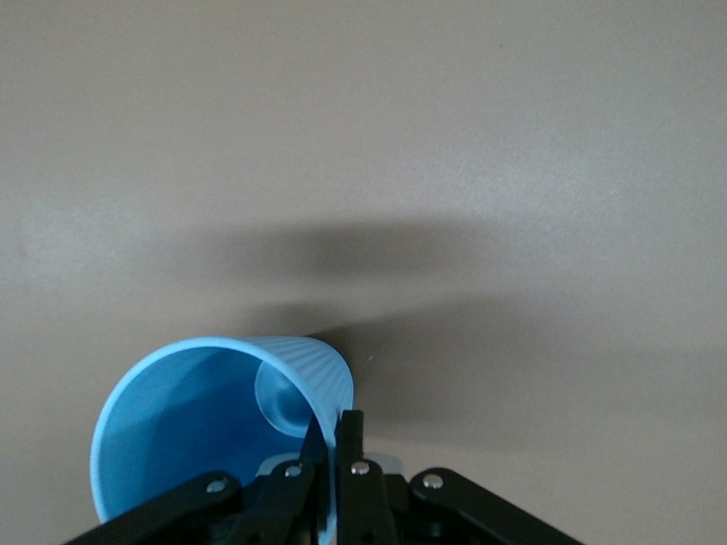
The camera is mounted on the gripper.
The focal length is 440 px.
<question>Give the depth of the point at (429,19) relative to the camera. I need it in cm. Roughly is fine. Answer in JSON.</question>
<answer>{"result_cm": 22}</answer>
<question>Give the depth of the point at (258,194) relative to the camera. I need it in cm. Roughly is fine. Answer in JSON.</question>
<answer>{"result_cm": 24}</answer>
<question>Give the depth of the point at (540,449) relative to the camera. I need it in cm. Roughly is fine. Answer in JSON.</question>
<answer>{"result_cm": 23}</answer>
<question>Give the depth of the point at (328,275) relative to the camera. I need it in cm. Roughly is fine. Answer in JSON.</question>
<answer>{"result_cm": 24}</answer>
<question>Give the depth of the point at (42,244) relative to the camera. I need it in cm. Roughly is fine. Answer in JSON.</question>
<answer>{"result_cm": 27}</answer>
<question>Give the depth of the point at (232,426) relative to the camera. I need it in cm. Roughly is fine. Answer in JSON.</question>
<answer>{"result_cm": 21}</answer>
